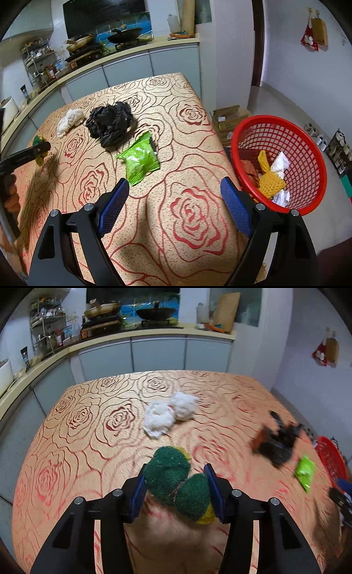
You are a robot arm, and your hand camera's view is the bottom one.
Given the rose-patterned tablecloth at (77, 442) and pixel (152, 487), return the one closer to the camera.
pixel (152, 487)
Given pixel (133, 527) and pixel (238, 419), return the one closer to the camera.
pixel (133, 527)
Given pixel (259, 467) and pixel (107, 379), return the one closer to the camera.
pixel (259, 467)
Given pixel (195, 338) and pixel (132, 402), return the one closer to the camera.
pixel (132, 402)
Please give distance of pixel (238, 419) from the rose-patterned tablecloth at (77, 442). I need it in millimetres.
293
